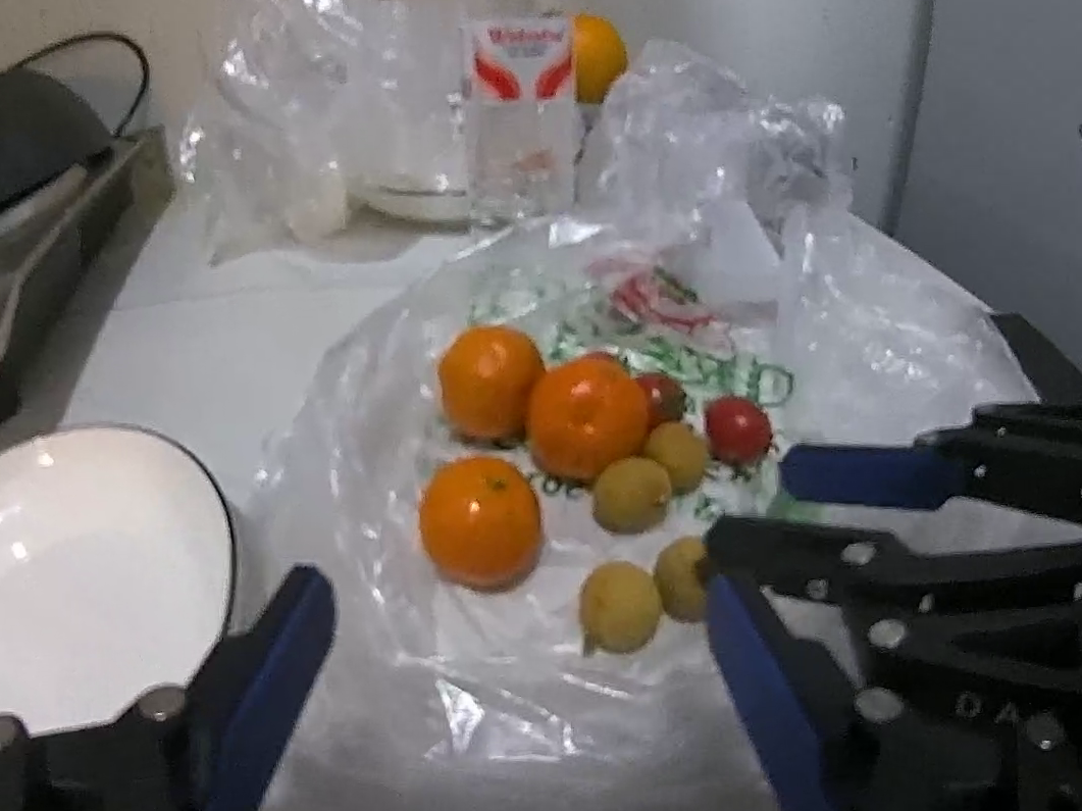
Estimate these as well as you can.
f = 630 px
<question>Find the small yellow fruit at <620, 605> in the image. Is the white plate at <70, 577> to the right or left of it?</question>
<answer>left</answer>
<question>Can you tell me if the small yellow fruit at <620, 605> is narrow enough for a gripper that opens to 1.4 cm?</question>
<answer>no</answer>
